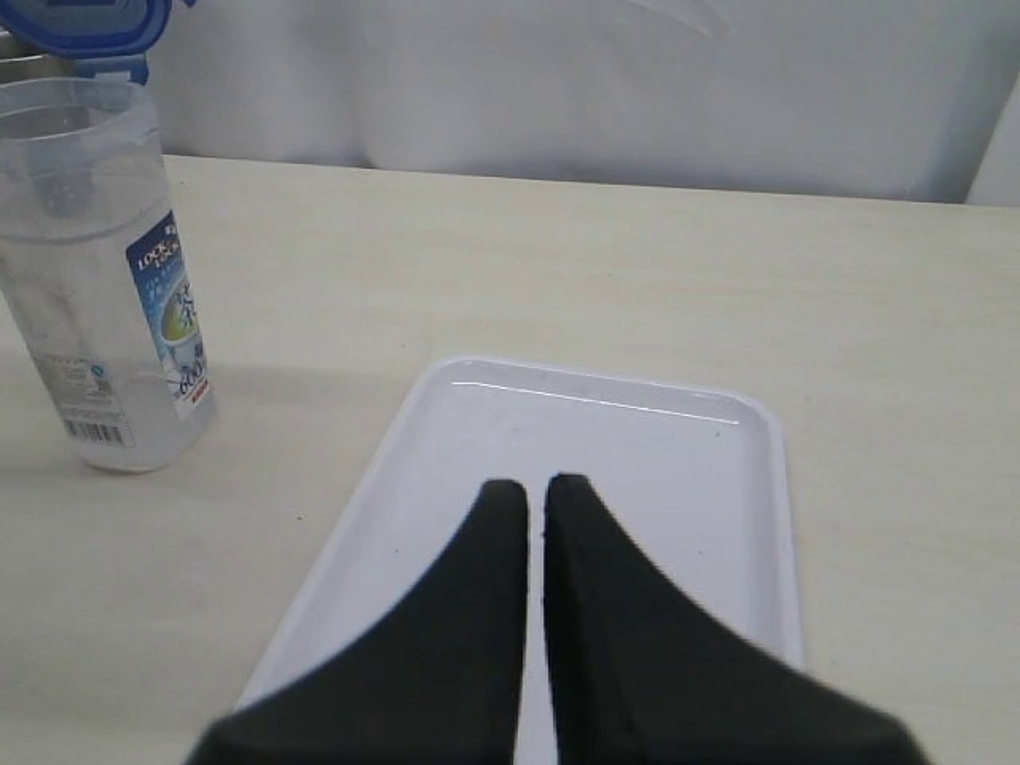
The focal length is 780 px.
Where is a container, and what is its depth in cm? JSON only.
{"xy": [93, 278], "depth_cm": 33.2}
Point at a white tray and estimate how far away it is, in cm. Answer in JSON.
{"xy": [686, 462], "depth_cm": 41.6}
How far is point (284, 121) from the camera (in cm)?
74.5
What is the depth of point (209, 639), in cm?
32.4
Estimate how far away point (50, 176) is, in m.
0.303
